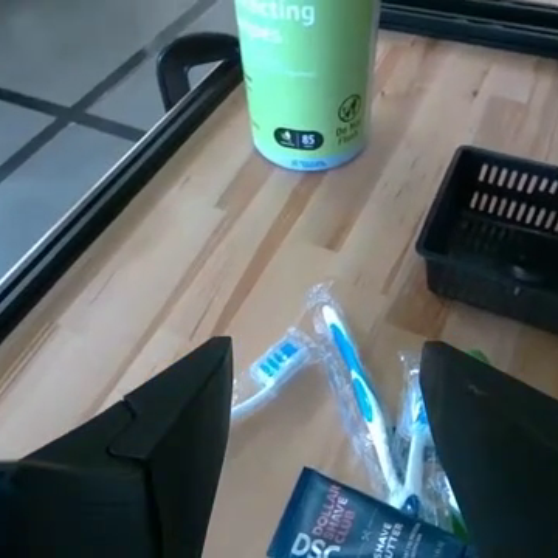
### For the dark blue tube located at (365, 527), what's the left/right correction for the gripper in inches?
1.1 in to the right.

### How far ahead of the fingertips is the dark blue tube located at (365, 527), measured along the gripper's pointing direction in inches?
Around 3.1 in.

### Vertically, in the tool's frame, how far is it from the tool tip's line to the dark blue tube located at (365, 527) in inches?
4.9 in down.

